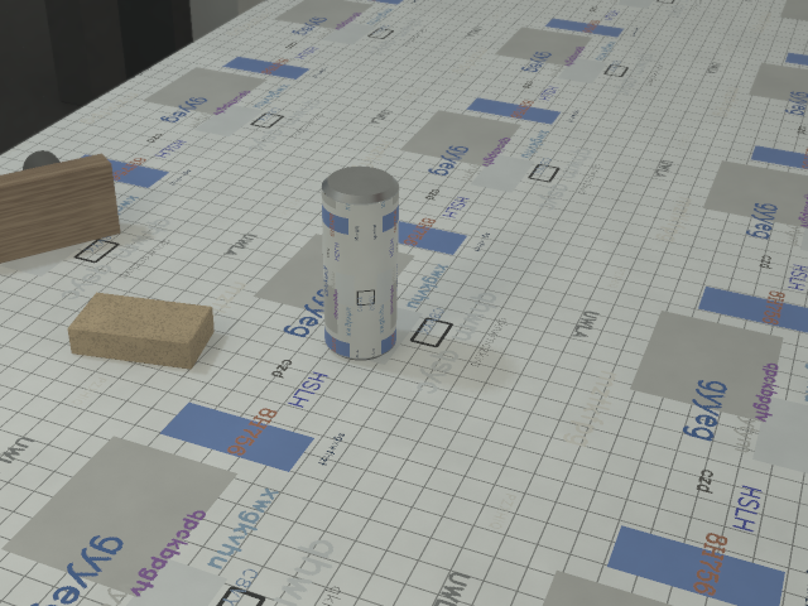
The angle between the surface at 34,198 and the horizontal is 90 degrees.
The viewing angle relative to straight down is 58 degrees.
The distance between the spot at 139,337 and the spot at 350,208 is 182 mm.
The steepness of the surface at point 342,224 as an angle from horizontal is 90 degrees.
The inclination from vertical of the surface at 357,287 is 0 degrees.
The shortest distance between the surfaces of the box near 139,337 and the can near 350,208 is 84 mm.
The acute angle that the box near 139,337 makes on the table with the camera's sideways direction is 11 degrees.
